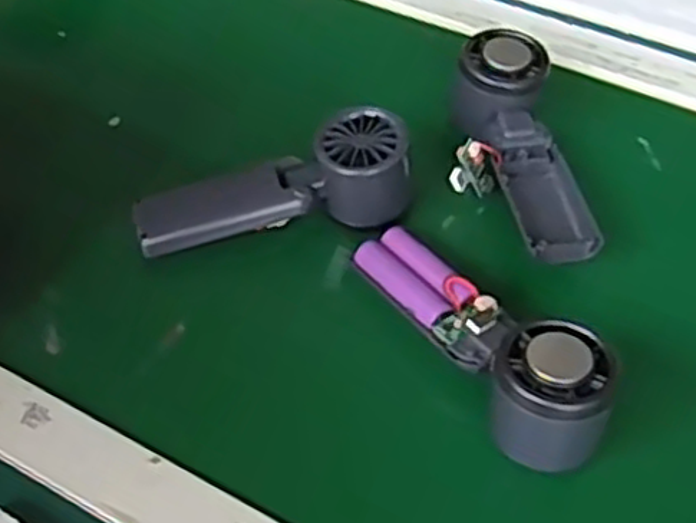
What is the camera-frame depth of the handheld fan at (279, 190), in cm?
53.8
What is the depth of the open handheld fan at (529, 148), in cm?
54.7
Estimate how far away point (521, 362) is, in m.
0.446
